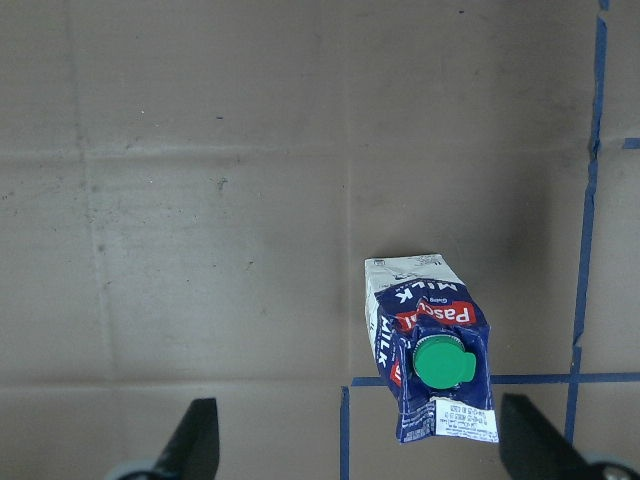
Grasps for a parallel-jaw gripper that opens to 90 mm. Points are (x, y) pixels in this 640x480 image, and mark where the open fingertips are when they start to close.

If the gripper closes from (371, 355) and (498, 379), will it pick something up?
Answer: Yes

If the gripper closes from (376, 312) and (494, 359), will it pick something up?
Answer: Yes

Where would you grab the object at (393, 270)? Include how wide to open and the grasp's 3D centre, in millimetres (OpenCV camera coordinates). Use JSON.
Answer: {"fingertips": [[375, 388], [497, 330]], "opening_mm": 90, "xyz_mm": [73, 82, 308]}

